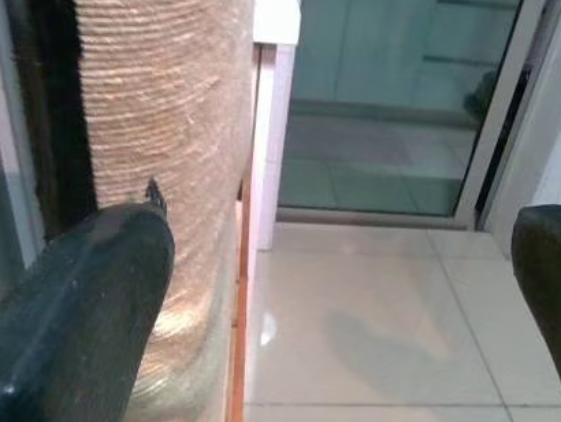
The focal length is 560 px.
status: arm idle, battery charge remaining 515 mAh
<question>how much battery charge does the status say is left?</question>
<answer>the status says 515 mAh of charge is left.</answer>
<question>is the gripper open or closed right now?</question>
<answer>it's open</answer>
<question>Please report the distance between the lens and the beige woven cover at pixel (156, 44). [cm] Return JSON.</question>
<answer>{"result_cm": 10.3}</answer>
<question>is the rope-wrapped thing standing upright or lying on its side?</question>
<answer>standing upright</answer>
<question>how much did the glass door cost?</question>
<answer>can't tell from the photo</answer>
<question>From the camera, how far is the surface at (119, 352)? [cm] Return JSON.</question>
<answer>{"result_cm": 7.7}</answer>
